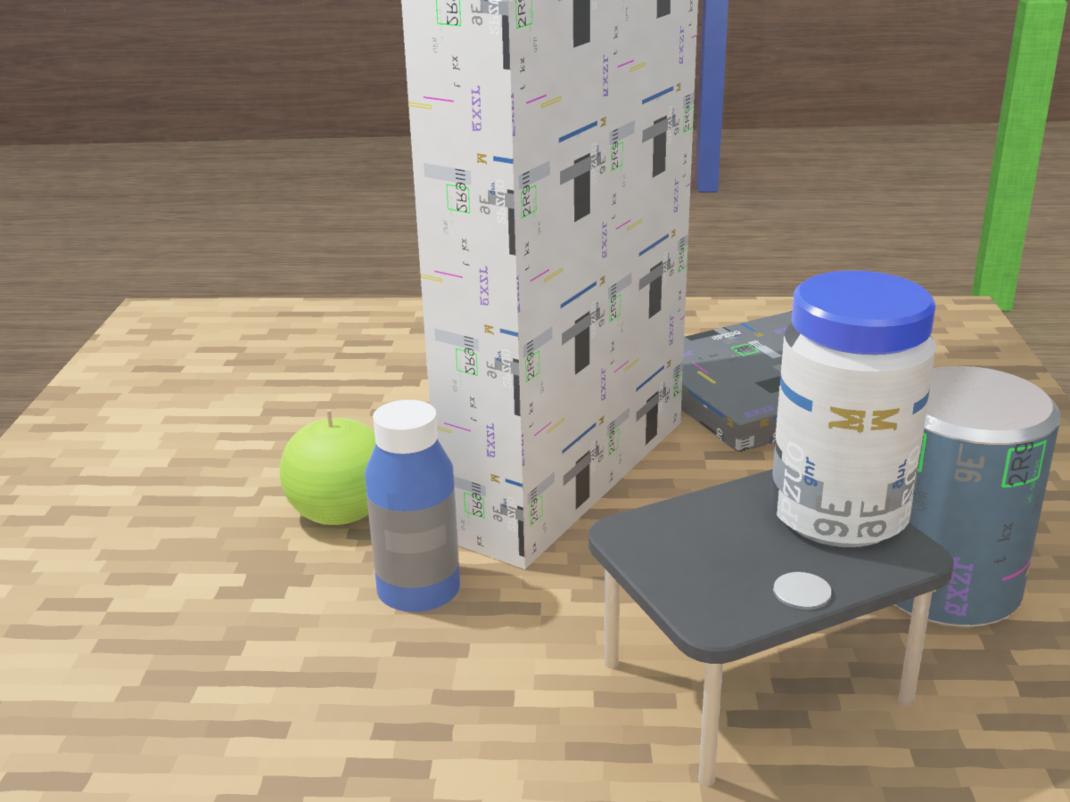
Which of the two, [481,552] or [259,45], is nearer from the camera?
[481,552]

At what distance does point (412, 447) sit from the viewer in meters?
0.56

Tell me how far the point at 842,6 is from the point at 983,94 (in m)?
0.55

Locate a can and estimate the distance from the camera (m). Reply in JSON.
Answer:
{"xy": [983, 488], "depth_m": 0.536}

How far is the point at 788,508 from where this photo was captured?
50.8cm

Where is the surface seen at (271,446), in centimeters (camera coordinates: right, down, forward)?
(-16.7, 2.9, 75.2)

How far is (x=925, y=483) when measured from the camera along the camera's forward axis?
0.55 m

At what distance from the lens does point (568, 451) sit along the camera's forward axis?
0.64m

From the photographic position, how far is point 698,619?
465 mm

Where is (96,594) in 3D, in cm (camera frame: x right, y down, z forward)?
(-22.8, 10.1, 61.6)

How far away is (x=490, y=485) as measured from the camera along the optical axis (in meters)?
0.61

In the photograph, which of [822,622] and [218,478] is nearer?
[822,622]

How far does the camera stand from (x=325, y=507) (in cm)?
64.2

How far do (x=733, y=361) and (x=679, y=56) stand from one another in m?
0.23

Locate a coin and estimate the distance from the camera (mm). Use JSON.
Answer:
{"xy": [802, 591], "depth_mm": 477}

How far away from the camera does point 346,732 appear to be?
1.715 ft

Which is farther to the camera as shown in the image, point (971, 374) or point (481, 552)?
point (481, 552)

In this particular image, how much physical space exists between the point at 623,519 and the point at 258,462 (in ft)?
0.96

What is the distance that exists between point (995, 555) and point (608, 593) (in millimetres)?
183
